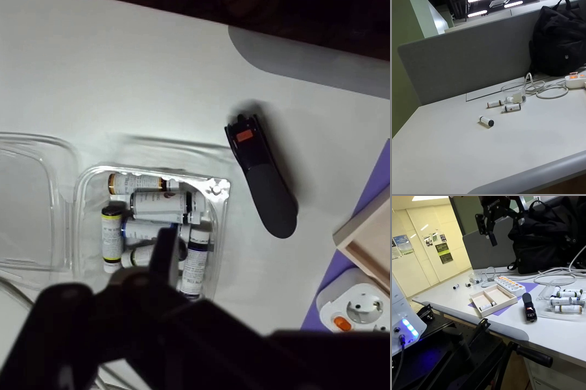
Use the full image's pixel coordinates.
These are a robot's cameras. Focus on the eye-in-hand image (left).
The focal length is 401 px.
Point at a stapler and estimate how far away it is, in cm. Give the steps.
Position in the image: (268, 183)
Endpoints: (247, 183), (278, 169)
Size in the image = √((278 − 247)² + (183 − 169)²) = 34 px
Real size ≈ 3.2 cm
Distance = focal length × real size ÷ size in the image = 401 × 3.2 ÷ 34 = 37.7 cm
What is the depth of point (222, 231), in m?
0.47
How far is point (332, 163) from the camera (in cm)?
43.0
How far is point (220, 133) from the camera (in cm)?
42.8
